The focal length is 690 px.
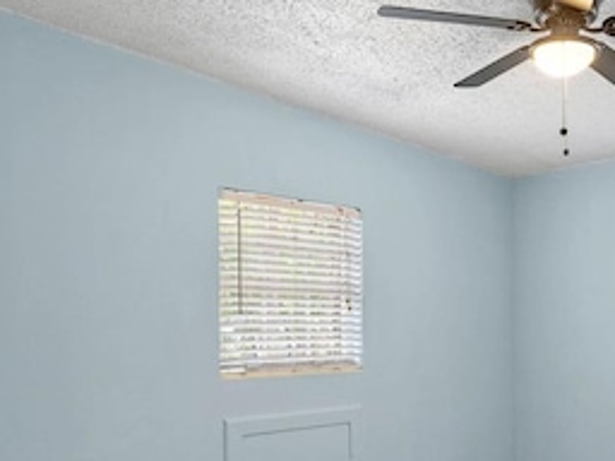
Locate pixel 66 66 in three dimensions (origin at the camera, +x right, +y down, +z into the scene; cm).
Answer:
(-100, -69, 352)

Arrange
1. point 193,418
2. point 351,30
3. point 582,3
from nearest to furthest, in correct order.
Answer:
point 582,3
point 351,30
point 193,418

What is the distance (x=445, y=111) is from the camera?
13.2 feet

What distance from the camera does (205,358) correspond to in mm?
3722

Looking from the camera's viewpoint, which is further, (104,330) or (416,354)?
(416,354)

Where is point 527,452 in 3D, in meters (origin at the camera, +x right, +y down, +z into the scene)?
(1.71, 1.74, 5.03)

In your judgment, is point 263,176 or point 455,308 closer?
point 263,176

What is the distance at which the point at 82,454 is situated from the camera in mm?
3292

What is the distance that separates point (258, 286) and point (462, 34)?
1776mm

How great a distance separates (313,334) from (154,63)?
1646 mm

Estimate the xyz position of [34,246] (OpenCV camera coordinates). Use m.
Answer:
(-1.11, 0.10, 3.33)

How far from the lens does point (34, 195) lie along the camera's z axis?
3.36 metres

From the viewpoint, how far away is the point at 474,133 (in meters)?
4.39

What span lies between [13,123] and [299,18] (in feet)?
4.23

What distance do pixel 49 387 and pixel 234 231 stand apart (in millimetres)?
1196

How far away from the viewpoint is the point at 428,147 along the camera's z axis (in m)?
4.86

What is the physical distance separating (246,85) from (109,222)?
3.39 feet

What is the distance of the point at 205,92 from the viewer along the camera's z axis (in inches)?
154

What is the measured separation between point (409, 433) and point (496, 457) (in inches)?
38.9

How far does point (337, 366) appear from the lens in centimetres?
426

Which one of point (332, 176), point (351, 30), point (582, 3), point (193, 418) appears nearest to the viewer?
point (582, 3)

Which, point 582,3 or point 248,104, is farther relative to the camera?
point 248,104

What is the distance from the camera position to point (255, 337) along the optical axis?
3.94 metres
